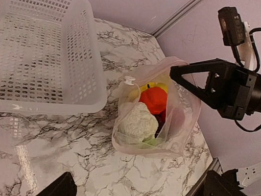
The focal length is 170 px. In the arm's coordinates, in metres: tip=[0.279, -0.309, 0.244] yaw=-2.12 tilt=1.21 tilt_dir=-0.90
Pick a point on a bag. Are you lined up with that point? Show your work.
Bag: pixel (183, 117)
Where the gripper would land if lowered straight down: (50, 187)
Error right in the image ~ 0.125 m
Error up in the image ~ 0.107 m
Image right, in the arm's axes = (cos(yaw), sin(yaw)) = (cos(-2.12), sin(-2.12)) = (-0.522, -0.853)
Image up, in the arm's axes = (-sin(yaw), cos(yaw)) = (0.853, -0.522)
Move = error right * image right + error up * image up = 0.125 * (-0.522, -0.853) + 0.107 * (0.853, -0.522) = (0.026, -0.162) m
New position = tip + move = (0.279, -0.309) + (0.026, -0.162) = (0.305, -0.471) m
Distance to move = sqrt(0.026**2 + (-0.162)**2) = 0.164 m
Lined up (within 0.02 m)? 0.164 >= 0.02, so no
